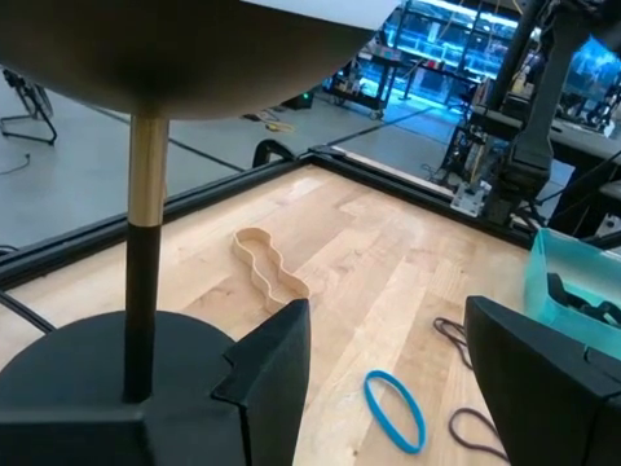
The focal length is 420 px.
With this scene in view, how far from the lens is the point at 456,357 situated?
0.40m

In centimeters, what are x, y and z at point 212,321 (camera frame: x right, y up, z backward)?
(-8.4, -7.7, -36.9)

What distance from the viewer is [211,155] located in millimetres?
3154

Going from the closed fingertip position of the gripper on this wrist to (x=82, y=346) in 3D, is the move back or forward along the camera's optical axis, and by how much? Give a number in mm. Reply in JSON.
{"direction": "forward", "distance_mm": 172}

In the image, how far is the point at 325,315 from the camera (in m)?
0.41

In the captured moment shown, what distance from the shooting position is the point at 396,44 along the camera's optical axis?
4884 mm

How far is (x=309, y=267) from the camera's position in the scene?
1.587ft

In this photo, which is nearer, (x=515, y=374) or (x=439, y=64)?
(x=515, y=374)

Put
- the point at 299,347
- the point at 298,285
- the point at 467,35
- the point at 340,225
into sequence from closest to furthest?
the point at 299,347, the point at 298,285, the point at 340,225, the point at 467,35

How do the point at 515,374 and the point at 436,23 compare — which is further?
the point at 436,23

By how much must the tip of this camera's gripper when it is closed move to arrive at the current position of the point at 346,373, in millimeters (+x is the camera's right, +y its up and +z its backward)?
(10, -97, -239)

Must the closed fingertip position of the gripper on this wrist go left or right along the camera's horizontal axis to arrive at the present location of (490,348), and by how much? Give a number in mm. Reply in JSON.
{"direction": "right", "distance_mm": 19}

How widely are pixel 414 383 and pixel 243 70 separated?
0.31m

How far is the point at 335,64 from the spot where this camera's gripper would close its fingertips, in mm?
86

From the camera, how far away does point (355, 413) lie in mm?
312

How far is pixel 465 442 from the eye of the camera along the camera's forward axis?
0.31 meters

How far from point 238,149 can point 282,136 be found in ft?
2.37

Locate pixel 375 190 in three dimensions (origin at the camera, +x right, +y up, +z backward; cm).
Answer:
(12.1, 7.7, -76.5)

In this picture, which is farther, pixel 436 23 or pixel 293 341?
pixel 436 23

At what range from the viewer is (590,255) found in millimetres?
601

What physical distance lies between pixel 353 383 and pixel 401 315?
12.4cm

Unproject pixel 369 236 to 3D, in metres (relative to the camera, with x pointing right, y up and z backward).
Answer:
(0.084, -0.005, -0.591)

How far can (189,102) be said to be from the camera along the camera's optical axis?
0.14m

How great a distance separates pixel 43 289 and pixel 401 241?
0.43 metres

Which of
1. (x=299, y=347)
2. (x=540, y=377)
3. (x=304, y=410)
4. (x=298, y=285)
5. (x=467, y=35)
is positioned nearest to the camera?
(x=540, y=377)

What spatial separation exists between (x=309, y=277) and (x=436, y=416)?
0.648ft

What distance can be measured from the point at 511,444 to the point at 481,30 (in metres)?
5.22
